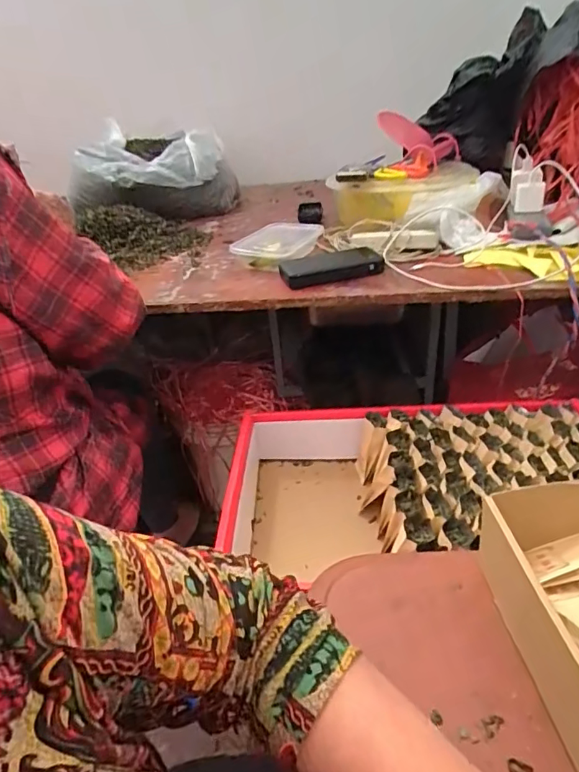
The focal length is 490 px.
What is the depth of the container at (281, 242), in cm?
85.8
